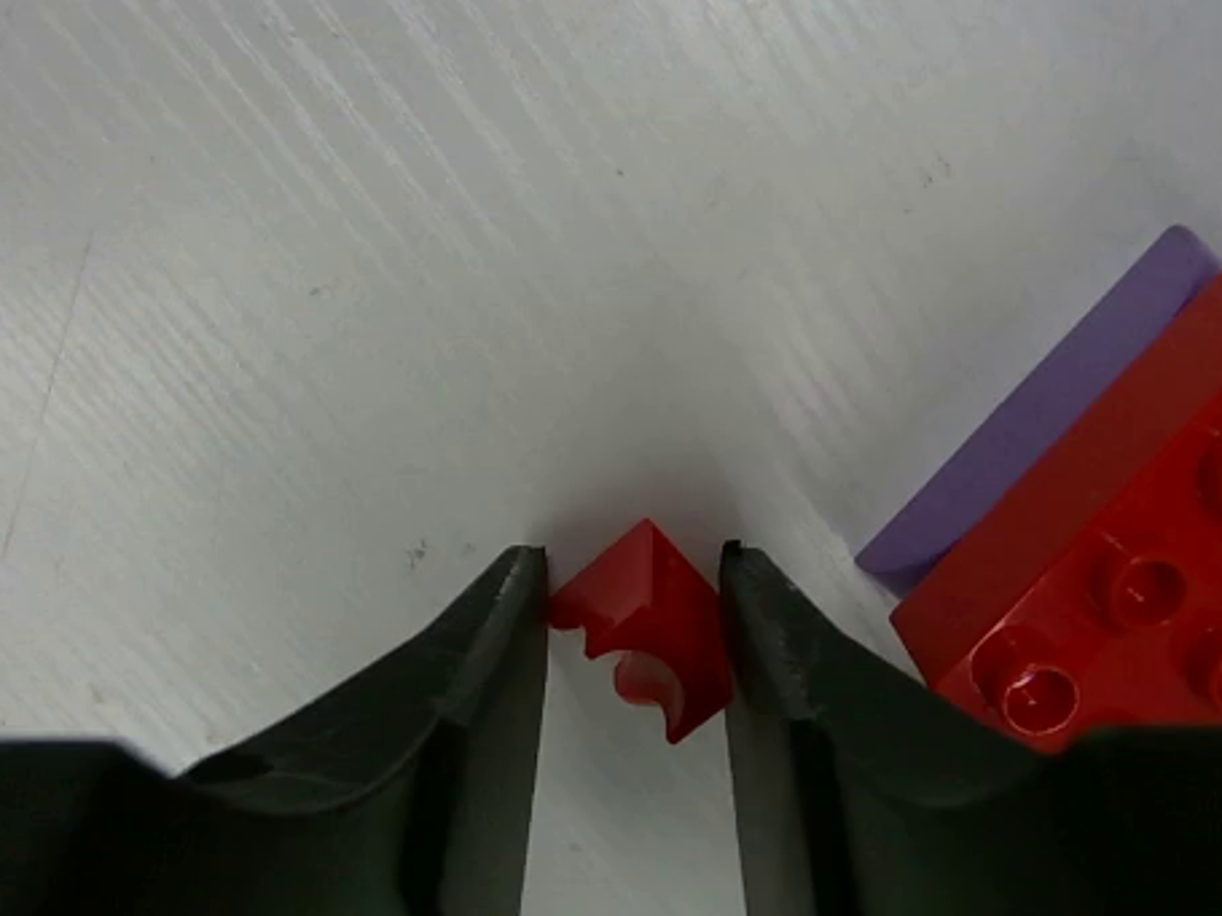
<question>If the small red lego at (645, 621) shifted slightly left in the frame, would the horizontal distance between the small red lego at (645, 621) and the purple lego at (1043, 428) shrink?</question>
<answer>no</answer>
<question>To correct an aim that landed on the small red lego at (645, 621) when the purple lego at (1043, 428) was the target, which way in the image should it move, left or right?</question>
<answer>right</answer>
